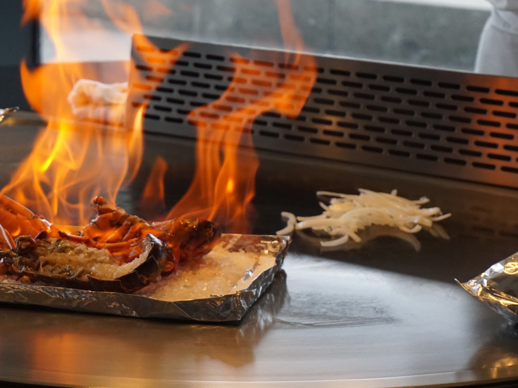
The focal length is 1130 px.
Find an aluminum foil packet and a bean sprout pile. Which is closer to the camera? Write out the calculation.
Aluminum foil packet: pixel (157, 300), depth ≈ 86.2 cm
Bean sprout pile: pixel (363, 215), depth ≈ 112.7 cm
Compare the depths: 86.2 < 112.7
Answer: aluminum foil packet
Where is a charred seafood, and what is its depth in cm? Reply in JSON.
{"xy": [89, 248], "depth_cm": 91.4}
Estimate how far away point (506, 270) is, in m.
0.879
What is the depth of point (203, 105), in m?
1.392
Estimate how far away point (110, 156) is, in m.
1.319
